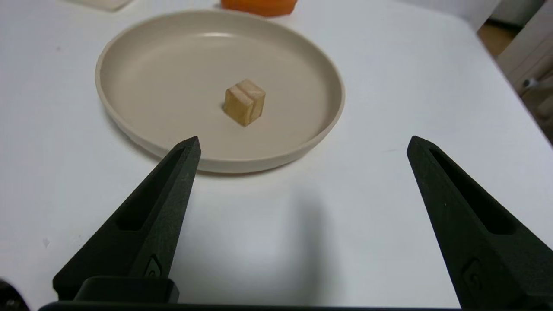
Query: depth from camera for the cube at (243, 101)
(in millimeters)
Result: 232 millimetres
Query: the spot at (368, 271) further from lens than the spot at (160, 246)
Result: Yes
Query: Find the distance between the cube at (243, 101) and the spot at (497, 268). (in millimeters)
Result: 197 millimetres
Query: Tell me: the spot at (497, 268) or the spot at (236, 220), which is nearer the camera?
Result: The spot at (497, 268)
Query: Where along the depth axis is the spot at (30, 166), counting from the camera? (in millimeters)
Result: 191 millimetres
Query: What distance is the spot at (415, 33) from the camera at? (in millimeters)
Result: 456 millimetres
